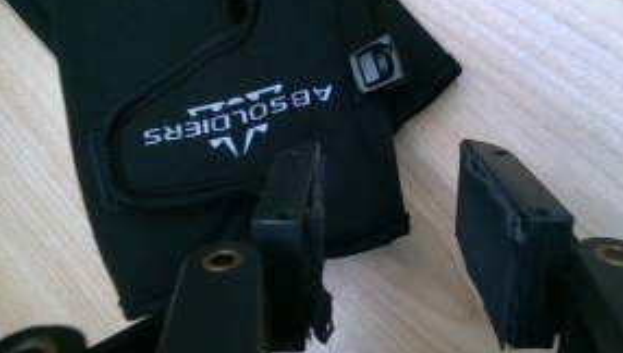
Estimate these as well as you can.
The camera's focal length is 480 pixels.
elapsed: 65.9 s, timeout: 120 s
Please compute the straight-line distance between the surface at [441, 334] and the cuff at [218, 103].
94 millimeters

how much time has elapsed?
65.9 s

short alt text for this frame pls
Gripper jaws above a black fabric item with a white ABSOLDIERS logo on a light wood-grain surface.

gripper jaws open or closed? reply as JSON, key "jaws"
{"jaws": "open"}

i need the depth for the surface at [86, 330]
164 millimeters

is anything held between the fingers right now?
No, there's nothing gripped between the fingers.

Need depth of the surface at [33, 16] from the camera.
174 millimeters

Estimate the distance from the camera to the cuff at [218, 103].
143 millimeters

